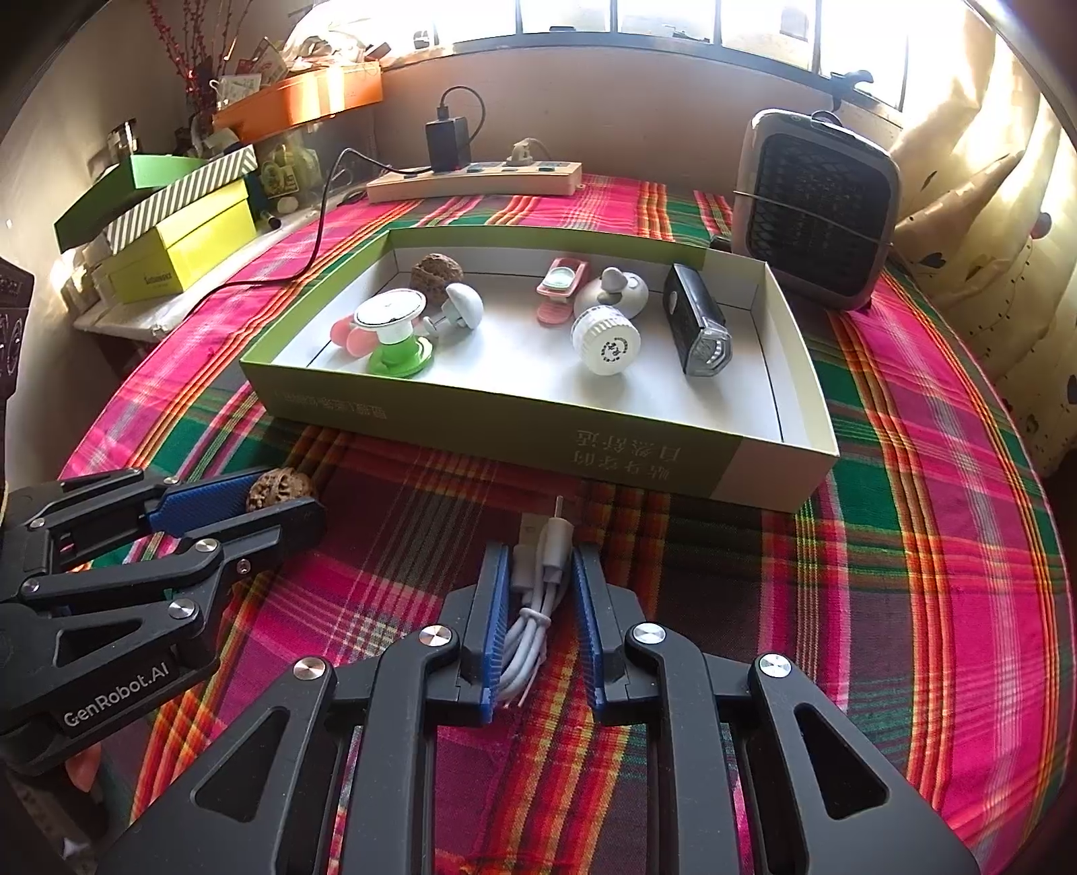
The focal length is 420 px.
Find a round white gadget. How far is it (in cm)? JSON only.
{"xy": [604, 338], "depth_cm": 16.5}
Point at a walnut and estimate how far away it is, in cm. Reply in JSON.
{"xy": [282, 484], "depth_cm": 12.9}
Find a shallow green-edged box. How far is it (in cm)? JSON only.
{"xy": [719, 451], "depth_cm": 11.9}
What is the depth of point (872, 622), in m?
0.104
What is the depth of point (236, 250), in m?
0.387
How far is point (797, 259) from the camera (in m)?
0.218
